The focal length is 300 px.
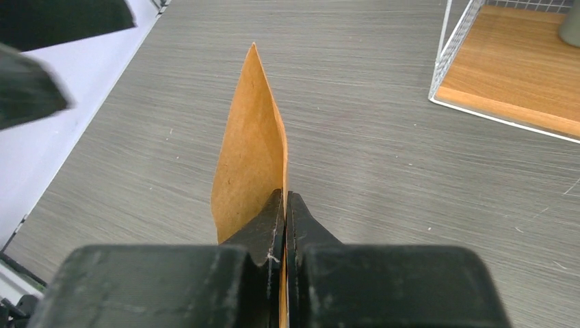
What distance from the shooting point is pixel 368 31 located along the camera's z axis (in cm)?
53.3

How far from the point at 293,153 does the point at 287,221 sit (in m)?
0.374

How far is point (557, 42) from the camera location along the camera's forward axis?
405 millimetres

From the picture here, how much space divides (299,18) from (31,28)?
53.5 cm

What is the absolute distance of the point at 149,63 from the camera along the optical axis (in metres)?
0.695

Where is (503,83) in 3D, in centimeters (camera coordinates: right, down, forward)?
(29.2, -11.3, 40.5)

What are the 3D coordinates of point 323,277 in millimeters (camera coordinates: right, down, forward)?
(3, 12, 32)

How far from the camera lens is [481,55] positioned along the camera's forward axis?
432mm

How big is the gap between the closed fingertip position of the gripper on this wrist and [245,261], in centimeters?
11.1

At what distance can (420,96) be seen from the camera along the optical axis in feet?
1.475

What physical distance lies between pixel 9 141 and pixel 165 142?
337 millimetres

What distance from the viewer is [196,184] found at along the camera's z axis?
20.02 inches

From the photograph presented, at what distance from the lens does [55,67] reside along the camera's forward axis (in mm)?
643

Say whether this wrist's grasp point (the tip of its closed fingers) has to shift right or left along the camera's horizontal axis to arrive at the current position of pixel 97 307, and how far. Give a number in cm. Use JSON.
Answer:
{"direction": "left", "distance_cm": 1.7}

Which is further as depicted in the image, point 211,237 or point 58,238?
point 58,238

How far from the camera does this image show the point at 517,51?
417mm

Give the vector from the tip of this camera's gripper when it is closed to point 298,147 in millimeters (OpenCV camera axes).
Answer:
(14, -46, 329)

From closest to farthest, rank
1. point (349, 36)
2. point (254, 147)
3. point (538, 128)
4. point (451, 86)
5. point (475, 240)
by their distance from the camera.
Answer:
point (254, 147) < point (475, 240) < point (538, 128) < point (451, 86) < point (349, 36)

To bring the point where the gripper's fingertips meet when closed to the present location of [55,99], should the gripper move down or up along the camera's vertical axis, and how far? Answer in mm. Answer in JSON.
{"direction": "up", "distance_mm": 35}

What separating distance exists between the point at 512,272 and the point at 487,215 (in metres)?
0.067

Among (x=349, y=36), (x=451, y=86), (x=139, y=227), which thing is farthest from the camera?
(x=349, y=36)

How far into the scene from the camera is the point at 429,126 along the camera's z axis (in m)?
0.425

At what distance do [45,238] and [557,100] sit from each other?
86.9cm

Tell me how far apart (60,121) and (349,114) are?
0.655 m

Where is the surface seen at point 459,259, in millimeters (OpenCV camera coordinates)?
(19, 11, 33)

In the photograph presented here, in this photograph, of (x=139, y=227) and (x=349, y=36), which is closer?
(x=139, y=227)

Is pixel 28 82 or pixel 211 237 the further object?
pixel 211 237
